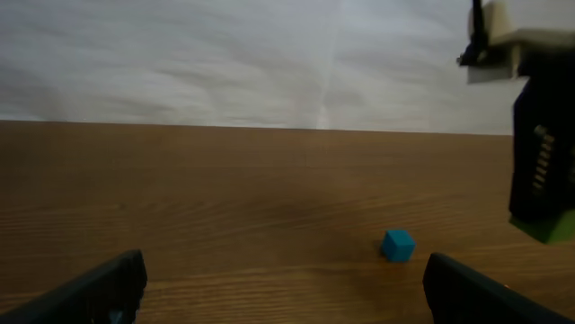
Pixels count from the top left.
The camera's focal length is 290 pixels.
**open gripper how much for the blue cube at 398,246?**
I'd put it at 1.5 inches.

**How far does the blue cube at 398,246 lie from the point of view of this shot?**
13.3 inches.

